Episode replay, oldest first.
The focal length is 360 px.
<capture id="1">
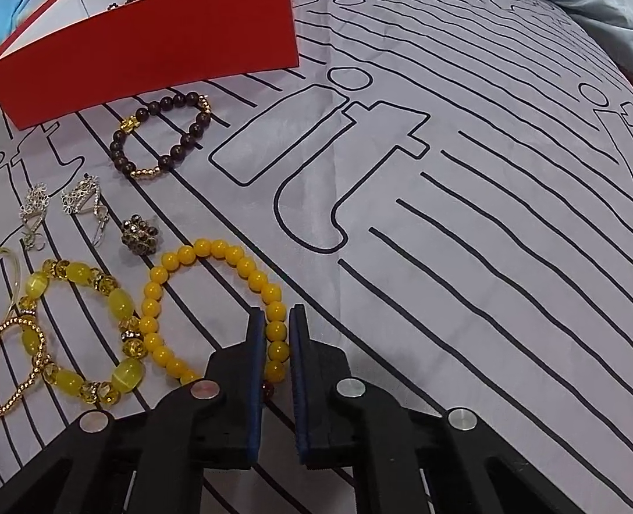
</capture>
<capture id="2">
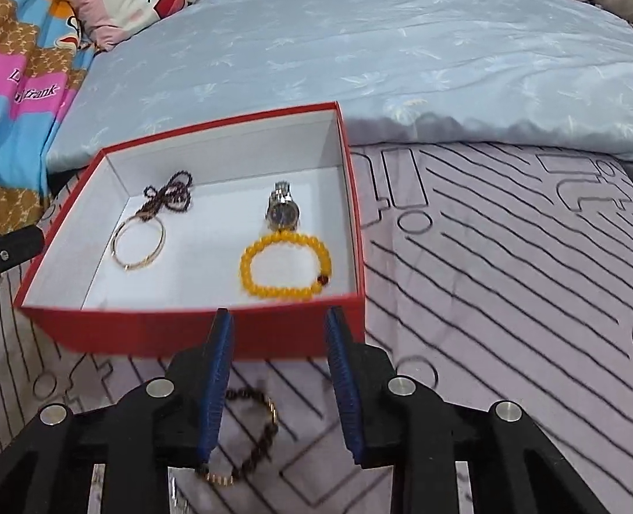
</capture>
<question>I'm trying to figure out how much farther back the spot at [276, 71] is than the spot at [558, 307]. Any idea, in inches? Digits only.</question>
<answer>7.5</answer>
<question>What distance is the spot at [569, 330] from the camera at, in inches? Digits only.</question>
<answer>7.5</answer>
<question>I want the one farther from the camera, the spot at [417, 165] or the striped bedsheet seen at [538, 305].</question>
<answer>spot at [417, 165]</answer>
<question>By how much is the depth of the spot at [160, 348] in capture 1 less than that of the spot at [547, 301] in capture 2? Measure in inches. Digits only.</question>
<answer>3.2</answer>
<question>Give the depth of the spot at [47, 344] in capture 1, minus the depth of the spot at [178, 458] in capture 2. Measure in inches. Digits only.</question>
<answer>2.4</answer>
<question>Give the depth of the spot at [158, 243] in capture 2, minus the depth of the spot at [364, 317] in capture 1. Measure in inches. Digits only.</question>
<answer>6.2</answer>
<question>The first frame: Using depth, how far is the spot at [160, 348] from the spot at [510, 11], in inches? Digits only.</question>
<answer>14.2</answer>
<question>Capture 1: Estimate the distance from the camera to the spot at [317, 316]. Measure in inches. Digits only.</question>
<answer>5.1</answer>
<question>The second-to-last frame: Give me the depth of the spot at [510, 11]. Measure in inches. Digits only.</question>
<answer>9.2</answer>
